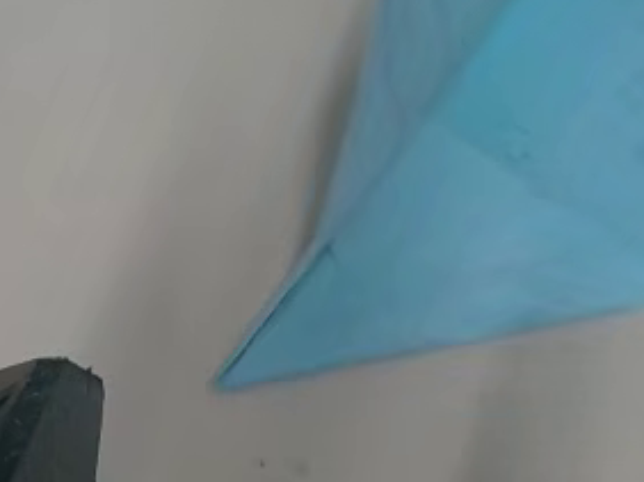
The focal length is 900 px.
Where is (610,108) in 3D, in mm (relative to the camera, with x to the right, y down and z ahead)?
(63, -29, 197)

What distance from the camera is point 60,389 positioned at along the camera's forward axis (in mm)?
85

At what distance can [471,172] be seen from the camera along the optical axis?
191 mm

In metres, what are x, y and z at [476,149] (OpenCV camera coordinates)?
(0.033, -0.019, 0.193)

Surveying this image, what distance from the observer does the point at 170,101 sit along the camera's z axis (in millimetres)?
204

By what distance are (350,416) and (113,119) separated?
3.39 inches

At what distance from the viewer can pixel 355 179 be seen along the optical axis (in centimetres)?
19.1

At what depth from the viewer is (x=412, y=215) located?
18.7cm

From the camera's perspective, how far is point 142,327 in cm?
18.3

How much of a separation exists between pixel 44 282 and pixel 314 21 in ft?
0.275

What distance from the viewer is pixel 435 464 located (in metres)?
0.165

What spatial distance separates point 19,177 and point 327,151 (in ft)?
0.222

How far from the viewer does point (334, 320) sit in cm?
17.8

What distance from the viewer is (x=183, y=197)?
194 millimetres

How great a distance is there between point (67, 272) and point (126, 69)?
0.050 metres

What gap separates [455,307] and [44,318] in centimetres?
8.4

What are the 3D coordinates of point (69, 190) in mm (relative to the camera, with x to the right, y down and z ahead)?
(-55, -11, 196)
